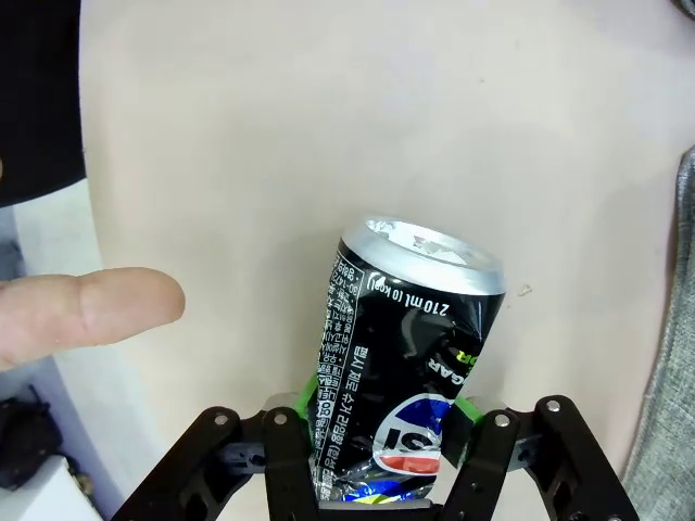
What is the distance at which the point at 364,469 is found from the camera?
0.114 meters

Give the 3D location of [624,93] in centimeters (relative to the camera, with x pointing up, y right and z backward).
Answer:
(7.4, 11.8, -12.9)

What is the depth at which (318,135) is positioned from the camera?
139mm

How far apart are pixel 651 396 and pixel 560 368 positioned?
7.3 cm

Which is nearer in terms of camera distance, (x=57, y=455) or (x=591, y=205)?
(x=591, y=205)

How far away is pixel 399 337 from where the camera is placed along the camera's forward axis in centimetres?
9.9

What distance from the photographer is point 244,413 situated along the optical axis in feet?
0.567

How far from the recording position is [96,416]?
1.282 metres

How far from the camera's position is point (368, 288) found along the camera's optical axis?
98 millimetres

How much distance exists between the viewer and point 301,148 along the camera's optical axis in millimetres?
141

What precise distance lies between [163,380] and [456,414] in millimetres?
136

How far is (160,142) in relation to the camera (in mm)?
140

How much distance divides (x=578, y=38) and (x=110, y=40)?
0.199 m

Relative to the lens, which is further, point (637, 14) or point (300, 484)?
point (637, 14)

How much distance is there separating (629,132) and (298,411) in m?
0.171

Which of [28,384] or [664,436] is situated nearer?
[664,436]

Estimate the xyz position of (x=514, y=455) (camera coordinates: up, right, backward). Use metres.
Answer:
(-0.056, 0.048, -0.100)

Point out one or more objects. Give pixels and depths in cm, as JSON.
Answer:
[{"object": "dented can", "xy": [407, 346], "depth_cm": 10.0}]
